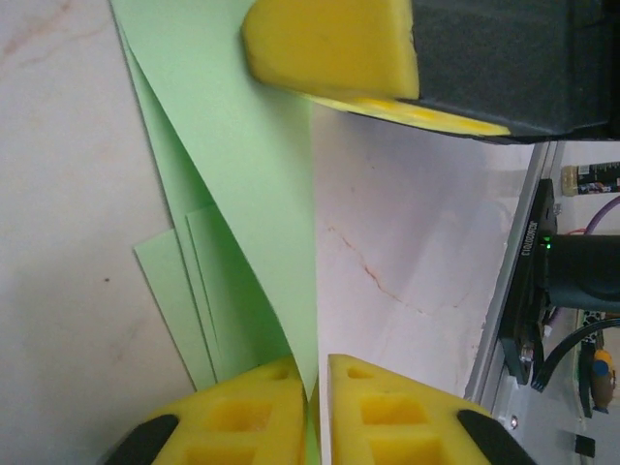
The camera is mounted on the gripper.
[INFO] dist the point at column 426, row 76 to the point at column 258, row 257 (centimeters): 5
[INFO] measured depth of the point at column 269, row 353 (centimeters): 9
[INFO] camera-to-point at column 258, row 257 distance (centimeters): 9
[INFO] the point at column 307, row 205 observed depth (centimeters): 10
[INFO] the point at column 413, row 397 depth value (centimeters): 7
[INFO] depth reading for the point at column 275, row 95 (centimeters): 9
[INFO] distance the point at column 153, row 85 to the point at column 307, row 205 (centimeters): 5
